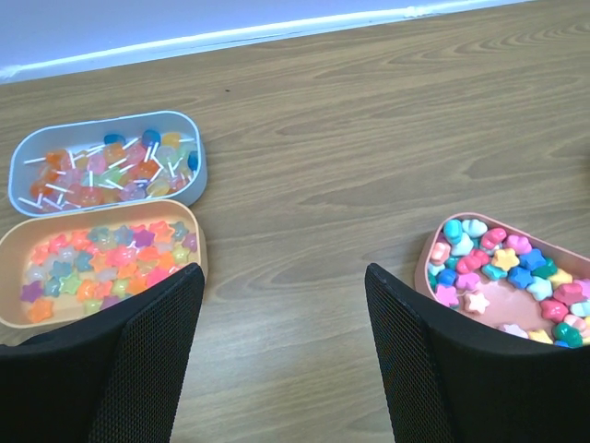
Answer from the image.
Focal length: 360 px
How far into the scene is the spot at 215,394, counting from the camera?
33.1 cm
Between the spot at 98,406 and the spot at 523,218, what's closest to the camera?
the spot at 98,406
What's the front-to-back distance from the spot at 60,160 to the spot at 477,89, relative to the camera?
6.2 cm
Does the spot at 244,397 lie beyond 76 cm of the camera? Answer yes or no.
no
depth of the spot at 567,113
43.7 cm
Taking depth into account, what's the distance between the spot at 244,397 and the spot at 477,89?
44.4 cm
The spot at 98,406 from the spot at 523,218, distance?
43.1 cm
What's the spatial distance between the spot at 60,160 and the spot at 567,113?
59.2 cm
